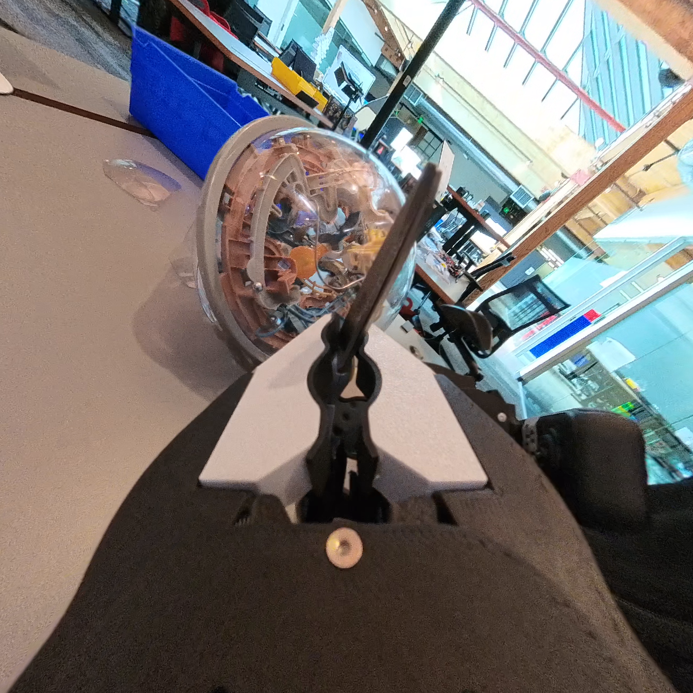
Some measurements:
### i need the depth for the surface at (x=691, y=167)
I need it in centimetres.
roughly 293.8 centimetres

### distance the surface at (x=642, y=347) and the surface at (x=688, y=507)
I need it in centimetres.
roughly 351.9 centimetres

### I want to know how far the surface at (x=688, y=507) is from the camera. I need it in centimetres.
roughly 21.7 centimetres

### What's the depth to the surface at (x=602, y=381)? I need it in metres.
roughly 3.132 metres

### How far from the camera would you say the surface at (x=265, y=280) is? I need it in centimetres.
roughly 20.8 centimetres

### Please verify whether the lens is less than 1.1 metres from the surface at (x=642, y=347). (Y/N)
N

